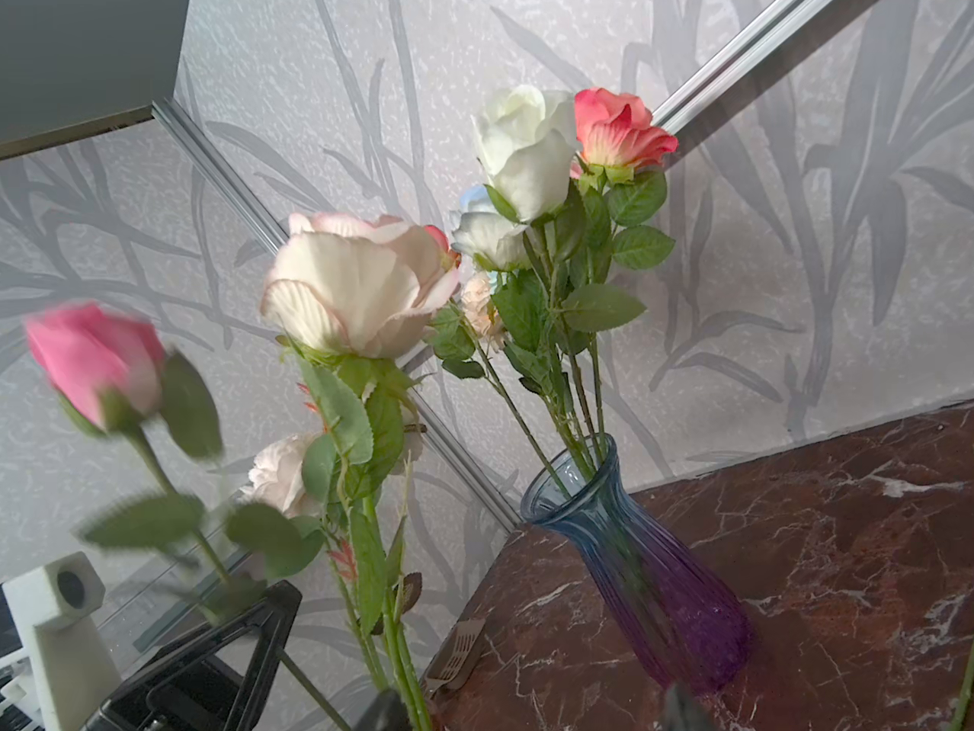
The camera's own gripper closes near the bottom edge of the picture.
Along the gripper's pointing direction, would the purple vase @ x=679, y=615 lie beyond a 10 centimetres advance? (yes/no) Yes.
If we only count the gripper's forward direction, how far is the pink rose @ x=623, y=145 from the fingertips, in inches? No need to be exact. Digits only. 15
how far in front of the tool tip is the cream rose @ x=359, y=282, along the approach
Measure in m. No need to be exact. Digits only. 0.13
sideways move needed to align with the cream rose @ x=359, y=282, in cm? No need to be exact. left: 6
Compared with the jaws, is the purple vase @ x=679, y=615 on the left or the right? right
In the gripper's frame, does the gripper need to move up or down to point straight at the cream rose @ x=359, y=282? up
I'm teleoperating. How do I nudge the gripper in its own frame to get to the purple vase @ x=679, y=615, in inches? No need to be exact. right: 5, down: 10, forward: 10
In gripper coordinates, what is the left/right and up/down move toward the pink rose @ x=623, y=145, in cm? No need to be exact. right: 8, up: 8
